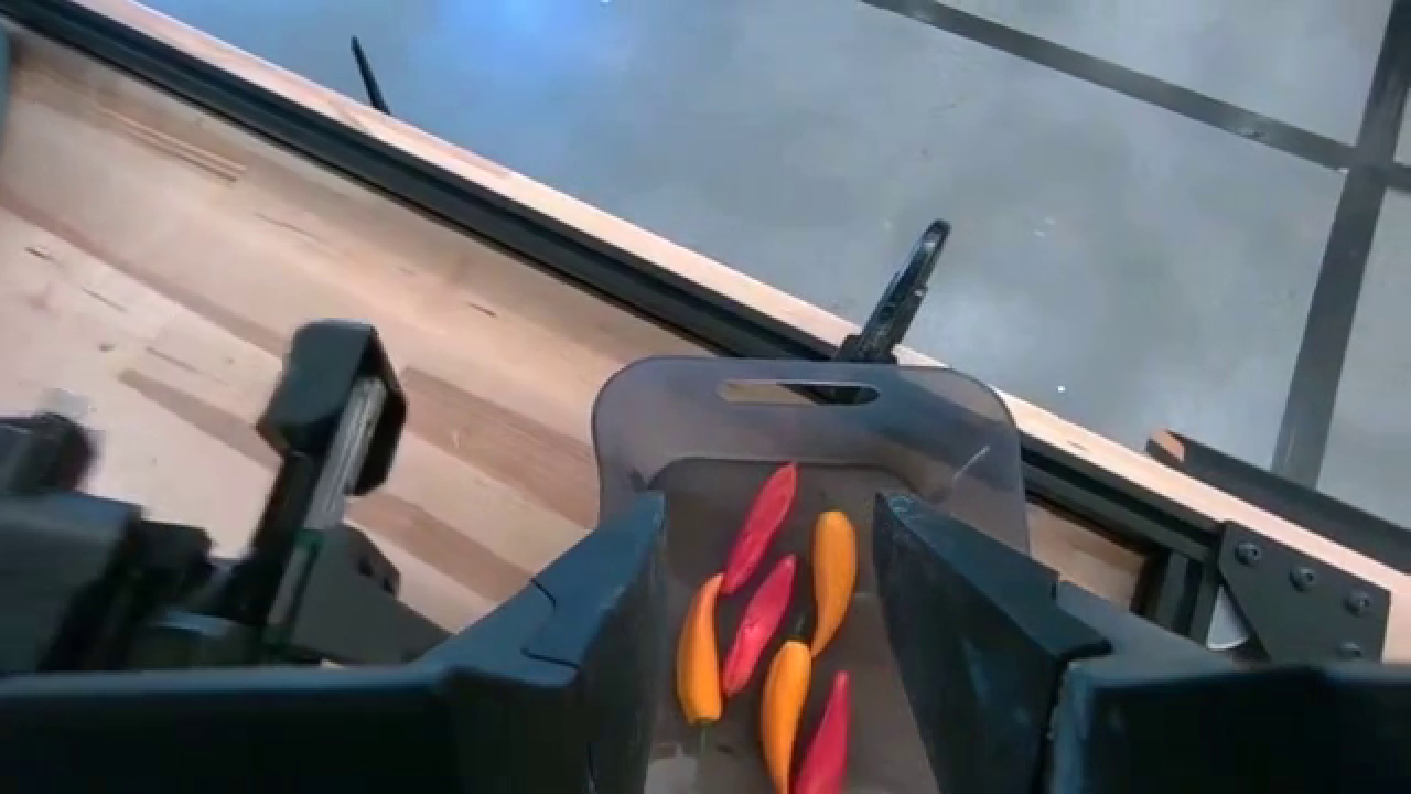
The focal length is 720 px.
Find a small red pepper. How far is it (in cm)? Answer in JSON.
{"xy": [766, 607], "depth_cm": 27.7}
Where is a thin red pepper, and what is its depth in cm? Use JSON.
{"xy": [772, 506], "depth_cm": 29.2}
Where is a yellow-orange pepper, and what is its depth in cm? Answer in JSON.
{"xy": [697, 658], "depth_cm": 26.8}
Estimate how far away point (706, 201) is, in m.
1.425
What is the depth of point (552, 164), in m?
1.463
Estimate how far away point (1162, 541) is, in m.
0.281
